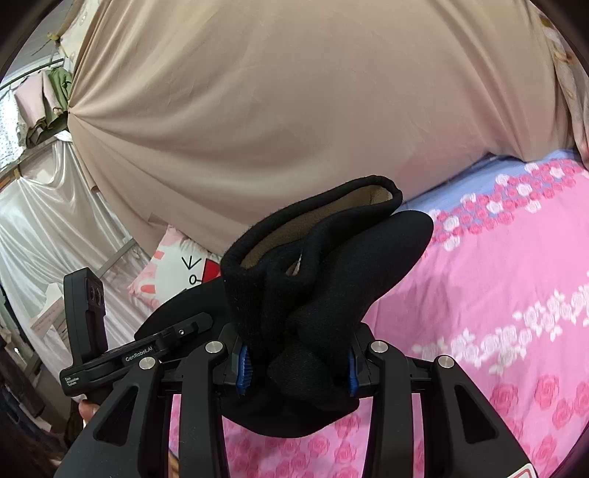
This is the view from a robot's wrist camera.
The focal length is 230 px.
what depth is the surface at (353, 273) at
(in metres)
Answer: approximately 0.087 meters
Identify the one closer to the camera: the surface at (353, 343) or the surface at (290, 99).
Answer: the surface at (353, 343)
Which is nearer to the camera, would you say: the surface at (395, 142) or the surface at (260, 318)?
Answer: the surface at (260, 318)
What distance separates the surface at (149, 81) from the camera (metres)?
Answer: approximately 0.335 meters
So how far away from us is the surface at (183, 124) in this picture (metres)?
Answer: approximately 0.417 meters
